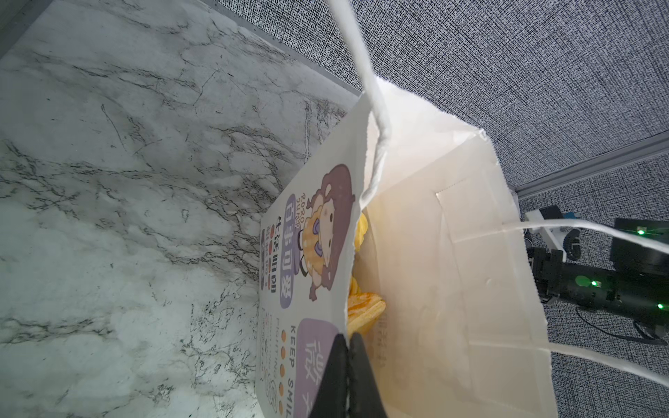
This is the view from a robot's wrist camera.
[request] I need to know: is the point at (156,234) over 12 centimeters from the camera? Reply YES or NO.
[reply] YES
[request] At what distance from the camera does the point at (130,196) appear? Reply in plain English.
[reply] Close to 26.7 centimeters.
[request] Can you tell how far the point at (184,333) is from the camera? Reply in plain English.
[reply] Its depth is about 26.1 centimeters.
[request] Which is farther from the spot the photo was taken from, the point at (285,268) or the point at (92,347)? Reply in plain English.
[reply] the point at (92,347)
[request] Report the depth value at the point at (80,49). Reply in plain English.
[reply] Somewhere near 27.8 centimeters.
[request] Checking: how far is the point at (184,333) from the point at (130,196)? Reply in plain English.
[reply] It's about 15.9 centimeters.
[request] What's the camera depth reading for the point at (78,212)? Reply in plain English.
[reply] The camera is 24.2 centimeters from the point at (78,212).
